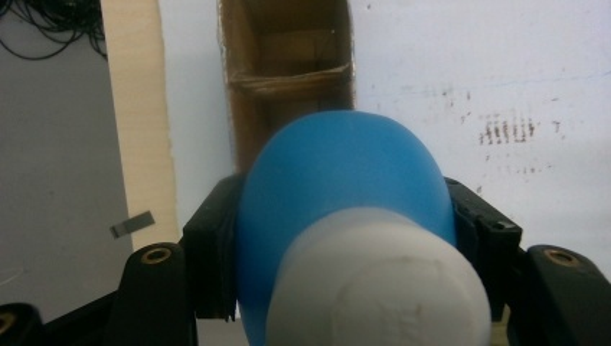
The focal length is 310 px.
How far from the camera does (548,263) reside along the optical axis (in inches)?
2.56

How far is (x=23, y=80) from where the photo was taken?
1103 millimetres

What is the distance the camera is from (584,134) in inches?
16.20

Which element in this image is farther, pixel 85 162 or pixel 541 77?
pixel 85 162

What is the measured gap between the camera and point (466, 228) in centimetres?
8.2

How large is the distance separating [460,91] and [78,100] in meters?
1.234

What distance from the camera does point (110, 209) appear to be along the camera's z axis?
1.133 metres

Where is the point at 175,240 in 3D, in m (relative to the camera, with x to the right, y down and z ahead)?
(-0.192, 0.098, 0.459)

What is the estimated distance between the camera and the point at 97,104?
1.099 meters

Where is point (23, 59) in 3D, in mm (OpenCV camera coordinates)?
(-992, -400, 1094)

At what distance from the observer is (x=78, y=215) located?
1.142 meters

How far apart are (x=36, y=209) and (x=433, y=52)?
140.9 cm

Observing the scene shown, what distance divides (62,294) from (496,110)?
1505 millimetres

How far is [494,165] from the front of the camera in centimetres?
41.8

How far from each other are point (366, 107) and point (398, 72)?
6.1 centimetres

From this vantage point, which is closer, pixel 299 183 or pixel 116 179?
pixel 299 183

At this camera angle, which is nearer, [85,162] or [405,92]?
[405,92]
